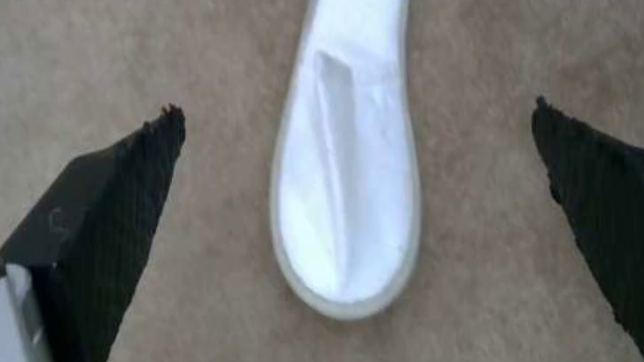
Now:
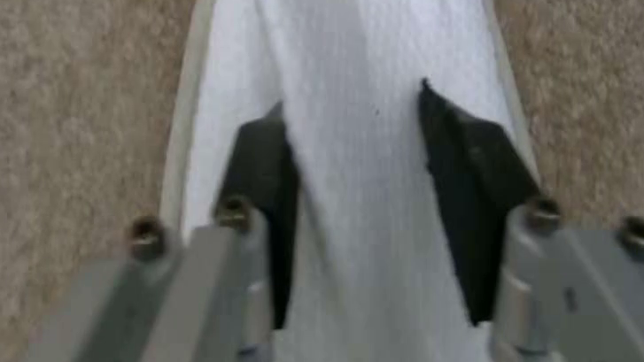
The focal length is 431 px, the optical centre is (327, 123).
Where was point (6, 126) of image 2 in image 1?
[219, 142]
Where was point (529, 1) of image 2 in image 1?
[428, 103]
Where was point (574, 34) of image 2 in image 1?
[447, 118]
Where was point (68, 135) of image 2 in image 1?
[241, 147]
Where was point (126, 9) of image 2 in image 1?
[261, 102]
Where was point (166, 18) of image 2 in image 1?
[277, 106]
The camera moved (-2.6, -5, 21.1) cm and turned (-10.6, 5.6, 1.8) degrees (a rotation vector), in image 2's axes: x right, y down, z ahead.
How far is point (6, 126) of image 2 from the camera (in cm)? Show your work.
In image 1: (219, 142)
Lens distortion: small
Corrected for the turn = (219, 142) rotated by (10.6, -5.6, -1.8) degrees = (171, 65)
Shift in x = 171 - 6 = 165 px
Pixels from centre = 171 - 327 = -156 px
Depth = (focal length * move right - pixels from centre * move ahead) / shift = (431 * (-2.6) - (-156) * 21.1) / 165 = (-1120.6 - (-3291.6)) / 165 = 2171 / 165 = 13.2 cm
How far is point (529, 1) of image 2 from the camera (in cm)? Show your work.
In image 1: (428, 103)
Lens distortion: small, but non-square pixels can throw off triangulation
Depth by eye ~ 16.0 cm
